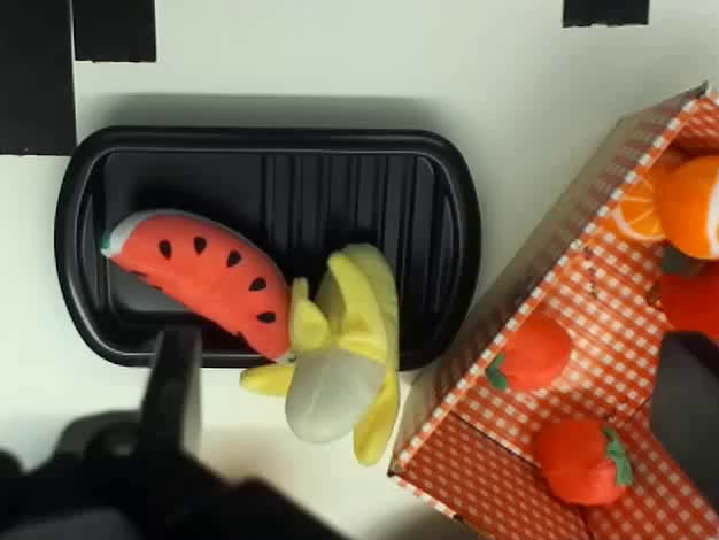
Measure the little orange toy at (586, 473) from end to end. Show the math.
Real span: about 5.3 cm
Edges: (566, 420), (599, 504)
Span in pixels = sqrt((599 - 566)^2 + (504 - 420)^2) = 90 px
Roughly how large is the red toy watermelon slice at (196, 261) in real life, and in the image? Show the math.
Real span: about 11.1 cm
Edges: (127, 218), (287, 317)
Span in pixels = sqrt((287 - 127)^2 + (317 - 218)^2) = 188 px
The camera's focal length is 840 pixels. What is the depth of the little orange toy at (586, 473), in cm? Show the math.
Distance from the camera = focal length * real span / span in pixels = 840 * 5.3 / 90 = 49.5 cm
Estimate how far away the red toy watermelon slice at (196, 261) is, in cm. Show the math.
Distance from the camera = focal length * real span / span in pixels = 840 * 11.1 / 188 = 49.6 cm
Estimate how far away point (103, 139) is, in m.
0.496
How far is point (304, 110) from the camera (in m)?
0.515
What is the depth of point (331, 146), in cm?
49.3
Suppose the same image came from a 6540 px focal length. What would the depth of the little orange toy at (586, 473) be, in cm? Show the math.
Distance from the camera = focal length * real span / span in pixels = 6540 * 5.3 / 90 = 385.1 cm
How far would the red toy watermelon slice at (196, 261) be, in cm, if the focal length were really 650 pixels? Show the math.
Distance from the camera = focal length * real span / span in pixels = 650 * 11.1 / 188 = 38.4 cm
